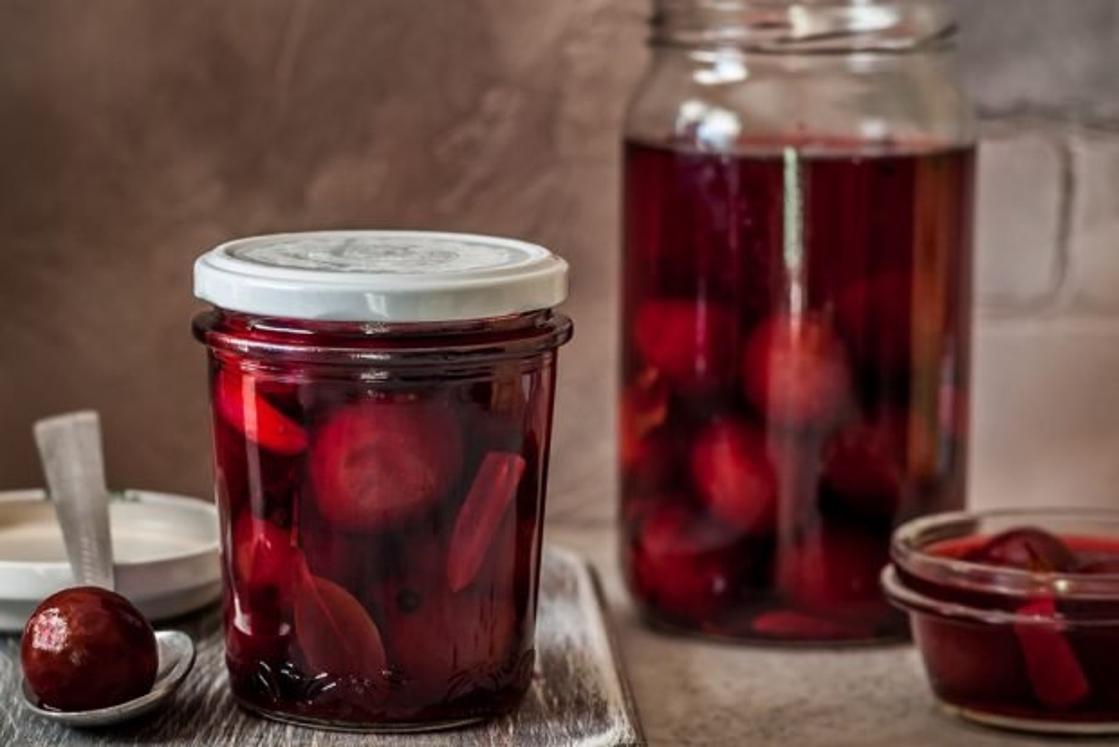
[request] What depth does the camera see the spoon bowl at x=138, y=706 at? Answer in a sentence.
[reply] The scene depth at the spoon bowl at x=138, y=706 is 681 mm.
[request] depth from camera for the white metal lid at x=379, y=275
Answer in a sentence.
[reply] From the viewpoint of this photo, the white metal lid at x=379, y=275 is 659 mm away.
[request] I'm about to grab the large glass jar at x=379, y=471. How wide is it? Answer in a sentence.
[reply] The width across the large glass jar at x=379, y=471 works out to 74 mm.
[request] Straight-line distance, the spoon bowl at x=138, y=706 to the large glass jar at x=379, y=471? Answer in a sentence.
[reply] The distance separating the spoon bowl at x=138, y=706 and the large glass jar at x=379, y=471 is roughly 78 mm.
